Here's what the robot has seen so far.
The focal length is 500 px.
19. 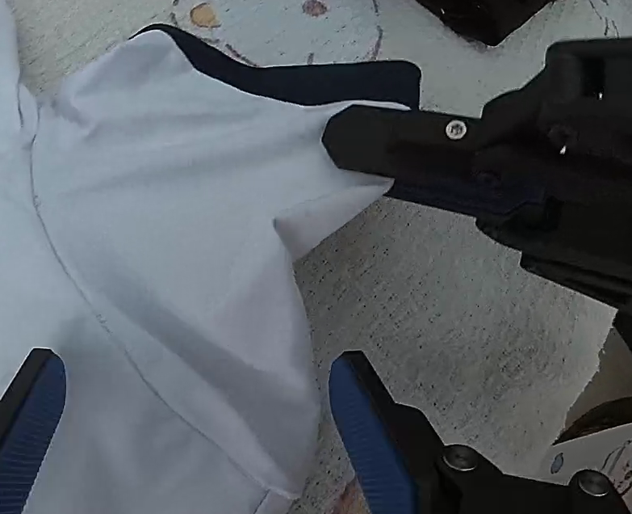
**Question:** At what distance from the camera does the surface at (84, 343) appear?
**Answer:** The camera is 12.8 centimetres from the surface at (84, 343).

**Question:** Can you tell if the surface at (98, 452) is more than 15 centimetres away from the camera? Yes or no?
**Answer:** No

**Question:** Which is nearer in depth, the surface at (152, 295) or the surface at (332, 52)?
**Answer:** The nearer one is the surface at (152, 295).

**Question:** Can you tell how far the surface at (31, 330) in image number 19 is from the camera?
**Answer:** That's 12.4 centimetres.

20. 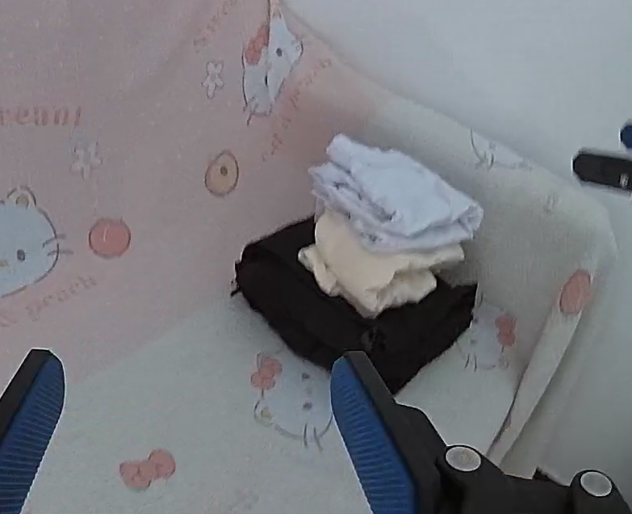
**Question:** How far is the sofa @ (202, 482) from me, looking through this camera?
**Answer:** Around 46.0 centimetres.

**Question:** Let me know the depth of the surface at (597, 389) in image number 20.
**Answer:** I'd say 80.2 centimetres.

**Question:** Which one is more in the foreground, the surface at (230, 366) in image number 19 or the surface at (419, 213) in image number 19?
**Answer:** That's the surface at (230, 366) in image number 19.

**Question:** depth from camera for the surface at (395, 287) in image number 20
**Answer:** 55.5 centimetres from the camera.

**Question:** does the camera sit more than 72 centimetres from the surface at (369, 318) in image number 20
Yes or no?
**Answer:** No

